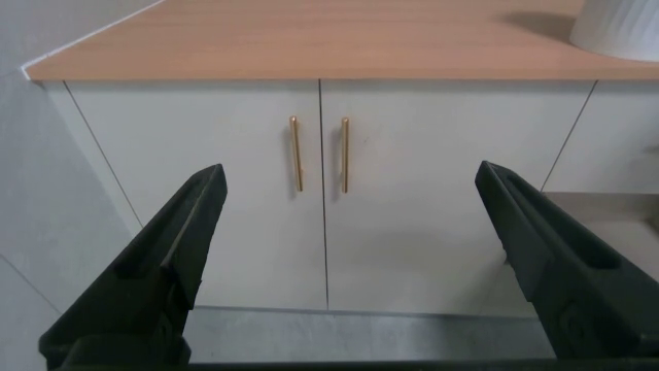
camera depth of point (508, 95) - 42.6 cm
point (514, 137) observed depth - 46.7 cm
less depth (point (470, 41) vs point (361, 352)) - point (470, 41)
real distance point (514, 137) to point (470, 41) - 15.1 cm
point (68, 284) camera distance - 51.0 cm
